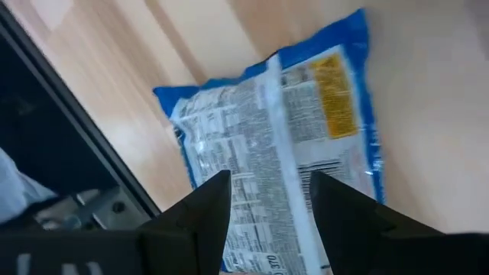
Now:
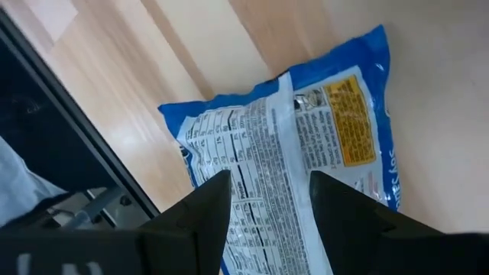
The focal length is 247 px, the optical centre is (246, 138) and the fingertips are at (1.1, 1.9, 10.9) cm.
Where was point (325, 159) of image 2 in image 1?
[312, 132]
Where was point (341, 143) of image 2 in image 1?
[326, 116]
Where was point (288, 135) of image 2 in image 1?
[277, 110]
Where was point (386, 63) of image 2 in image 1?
[366, 41]
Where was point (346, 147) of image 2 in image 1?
[331, 120]
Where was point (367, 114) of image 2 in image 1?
[349, 88]
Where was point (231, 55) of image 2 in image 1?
[222, 41]
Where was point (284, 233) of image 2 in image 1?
[274, 208]
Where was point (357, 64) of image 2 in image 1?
[339, 43]
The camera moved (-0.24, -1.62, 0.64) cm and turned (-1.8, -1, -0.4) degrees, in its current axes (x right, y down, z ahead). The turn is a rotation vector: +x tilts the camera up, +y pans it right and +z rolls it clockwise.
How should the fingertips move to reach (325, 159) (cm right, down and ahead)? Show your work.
Match in image 1: (312, 132)
Lens distortion: small
With the camera's turn undone = (312, 132) rotated by (1.8, 1, 0.4) degrees = (317, 125)
Parallax in y = 125 - 159 = -34 px
Pixels from centre = 125 - 138 = -13 px
Depth = (focal length × move down - pixels from centre × move ahead) / parallax = (247 × (-1.62) - (-13) × 0.64) / (-34) = (-400.14 - (-8.32)) / (-34) = -391.82 / (-34) = 11.5 cm
Right of the camera = (x - centre x) × depth / focal length = (325 - 246) × 11.5 / 247 = 3.7 cm
Down from the camera = (y - centre y) × depth / focal length = (159 - 138) × 11.5 / 247 = 1.0 cm
From the fingertips = (right, down, depth) - fingertips = (3.7, 1.0, 11.5) - (1.1, 1.9, 10.9) = (2.6, -0.9, 0.6) cm
Between the fingers? maybe
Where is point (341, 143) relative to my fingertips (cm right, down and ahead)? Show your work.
Match in image 1: (326, 116)
Lens distortion: small
With the camera's turn undone = (326, 116) rotated by (1.8, 1, 0.4) degrees = (331, 109)
Parallax in y = 109 - 143 = -34 px
Pixels from centre = 109 - 138 = -29 px
Depth = (focal length × move down - pixels from centre × move ahead) / parallax = (247 × (-1.62) - (-29) × 0.64) / (-34) = (-400.14 - (-18.56)) / (-34) = -381.58 / (-34) = 11.2 cm
Right of the camera = (x - centre x) × depth / focal length = (341 - 246) × 11.2 / 247 = 4.3 cm
Down from the camera = (y - centre y) × depth / focal length = (143 - 138) × 11.2 / 247 = 0.2 cm
From the fingertips = (right, down, depth) - fingertips = (4.3, 0.2, 11.2) - (1.1, 1.9, 10.9) = (3.2, -1.7, 0.3) cm
Between the fingers? maybe
